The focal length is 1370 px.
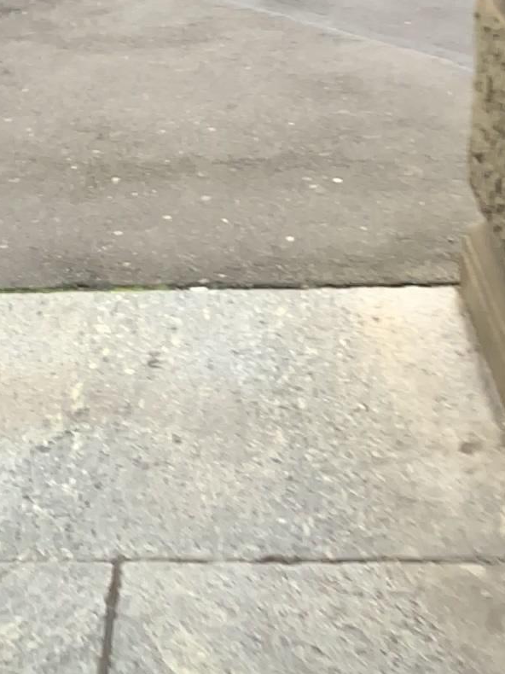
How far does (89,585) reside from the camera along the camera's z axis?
227cm

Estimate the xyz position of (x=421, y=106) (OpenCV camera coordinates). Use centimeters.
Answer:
(55, -75, 444)

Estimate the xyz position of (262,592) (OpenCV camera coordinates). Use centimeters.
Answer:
(1, 40, 226)

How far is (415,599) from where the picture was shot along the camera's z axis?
88.8 inches

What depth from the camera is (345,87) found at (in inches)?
181

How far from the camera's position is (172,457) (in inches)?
104

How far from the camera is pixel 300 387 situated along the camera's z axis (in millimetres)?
2867

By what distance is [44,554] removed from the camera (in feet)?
7.71

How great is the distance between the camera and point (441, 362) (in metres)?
2.95

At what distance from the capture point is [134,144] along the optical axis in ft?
13.6

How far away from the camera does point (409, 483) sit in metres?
2.54

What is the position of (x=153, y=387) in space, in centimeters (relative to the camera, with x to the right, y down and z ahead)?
(-21, 10, 288)
